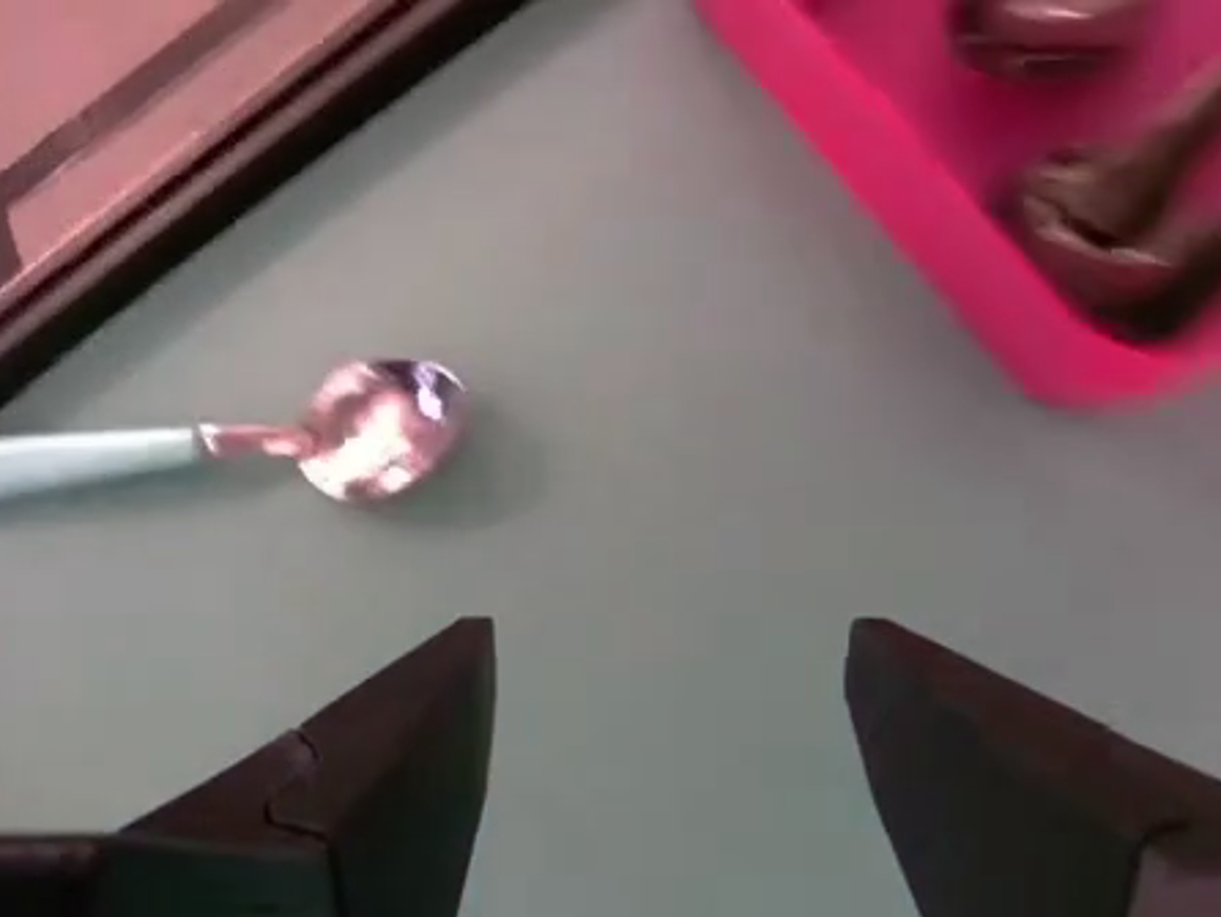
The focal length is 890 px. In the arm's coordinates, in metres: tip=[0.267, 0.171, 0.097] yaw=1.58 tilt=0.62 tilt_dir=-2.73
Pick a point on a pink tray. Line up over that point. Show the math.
Pink tray: at (954, 113)
Spot straight below the gripper: (764, 674)
Offset right in the image ≈ 0.053 m
Offset up in the image ≈ 0.137 m
Image right, in the arm's axes = (cos(yaw), sin(yaw)) = (cos(1.58), sin(1.58)) = (-0.009, 1.000)
Image up, in the arm's axes = (-sin(yaw), cos(yaw)) = (-1.000, -0.009)
Move = offset right * image right + offset up * image up = 0.053 * (-0.009, 1.000) + 0.137 * (-1.000, -0.009) = (-0.137, 0.052) m
Goal = tip + move = (0.267, 0.171) + (-0.137, 0.052) = (0.130, 0.223) m
Length of the move = sqrt((-0.137)^2 + 0.052^2) = 0.147 m
Already lined up (within 0.02 m)? 0.147 >= 0.02, so no
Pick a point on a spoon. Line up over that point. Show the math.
Spoon: at (376, 433)
Spot straight below the gripper: (764, 674)
Offset right in the image ≈ -0.104 m
Offset up in the image ≈ 0.066 m
Image right, in the arm's axes = (cos(yaw), sin(yaw)) = (cos(1.58), sin(1.58)) = (-0.009, 1.000)
Image up, in the arm's axes = (-sin(yaw), cos(yaw)) = (-1.000, -0.009)
Move = offset right * image right + offset up * image up = -0.104 * (-0.009, 1.000) + 0.066 * (-1.000, -0.009) = (-0.065, -0.105) m
Goal = tip + move = (0.267, 0.171) + (-0.065, -0.105) = (0.202, 0.066) m
Length of the move = sqrt((-0.065)^2 + (-0.105)^2) = 0.123 m
Already lined up (within 0.02 m)? 0.123 >= 0.02, so no
